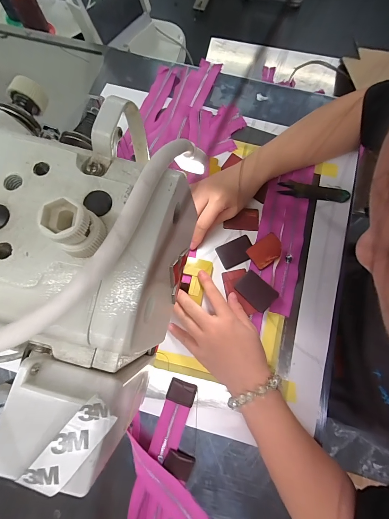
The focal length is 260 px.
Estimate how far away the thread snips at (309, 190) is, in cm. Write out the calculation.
Endpoints: (278, 186), (350, 198)
Actual size ≈ 11.0 cm
Size in pixels = √((350 − 278)² + (198 − 186)²) = 73 px
Distance from the camera = focal length × actual size / size in pixels = 260 × 11.0 / 73 = 39.2 cm
